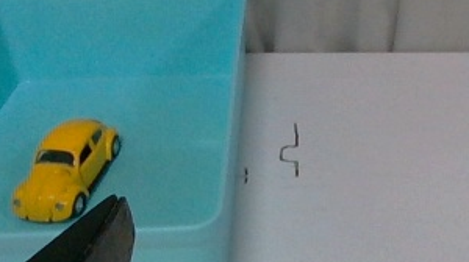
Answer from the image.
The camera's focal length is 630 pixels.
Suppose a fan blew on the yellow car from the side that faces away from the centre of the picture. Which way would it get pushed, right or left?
Right.
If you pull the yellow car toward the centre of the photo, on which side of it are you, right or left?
Right.
